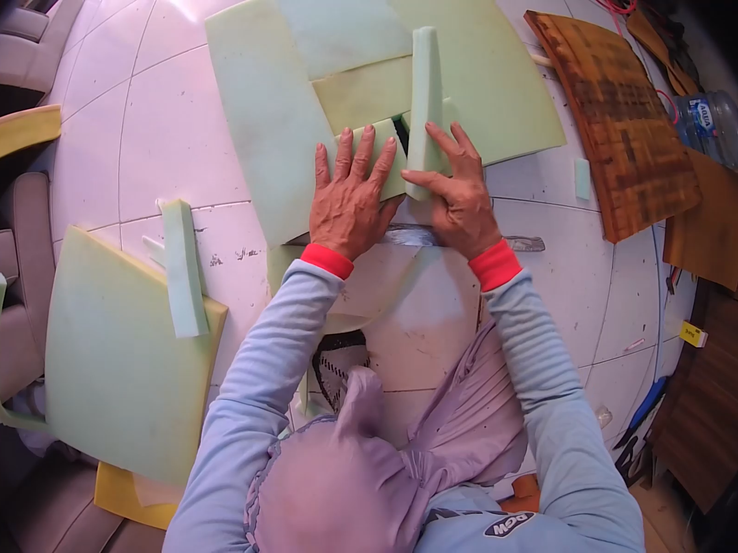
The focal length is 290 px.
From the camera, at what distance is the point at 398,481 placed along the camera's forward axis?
19.1 cm

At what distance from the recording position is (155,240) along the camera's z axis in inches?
19.08

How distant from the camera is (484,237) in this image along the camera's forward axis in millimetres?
323

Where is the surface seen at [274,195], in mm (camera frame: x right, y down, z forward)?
(-131, -115, 371)

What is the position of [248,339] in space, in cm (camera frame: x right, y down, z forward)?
(-14.8, 7.8, 32.2)

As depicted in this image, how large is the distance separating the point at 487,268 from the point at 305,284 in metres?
0.23

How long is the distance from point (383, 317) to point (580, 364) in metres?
0.56

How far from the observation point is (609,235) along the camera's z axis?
48.0 centimetres

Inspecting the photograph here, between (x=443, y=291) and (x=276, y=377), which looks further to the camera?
(x=443, y=291)

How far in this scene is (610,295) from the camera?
0.54 meters

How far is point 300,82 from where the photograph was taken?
0.34 meters

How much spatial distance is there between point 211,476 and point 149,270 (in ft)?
1.54

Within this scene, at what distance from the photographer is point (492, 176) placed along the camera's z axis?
48.0cm

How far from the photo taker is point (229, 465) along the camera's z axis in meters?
0.20

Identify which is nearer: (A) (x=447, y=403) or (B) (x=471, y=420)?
(B) (x=471, y=420)

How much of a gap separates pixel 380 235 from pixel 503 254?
0.17m

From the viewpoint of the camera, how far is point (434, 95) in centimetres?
29.7

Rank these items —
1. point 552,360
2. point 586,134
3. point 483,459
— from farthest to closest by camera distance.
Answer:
1. point 586,134
2. point 483,459
3. point 552,360

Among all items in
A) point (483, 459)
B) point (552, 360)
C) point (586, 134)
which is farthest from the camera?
point (586, 134)

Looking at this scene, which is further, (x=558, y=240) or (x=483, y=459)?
(x=558, y=240)

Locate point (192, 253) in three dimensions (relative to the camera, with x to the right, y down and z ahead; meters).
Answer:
(-0.329, -0.046, 0.457)

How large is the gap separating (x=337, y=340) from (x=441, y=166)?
13.89 inches

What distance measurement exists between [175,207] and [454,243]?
1.601 feet
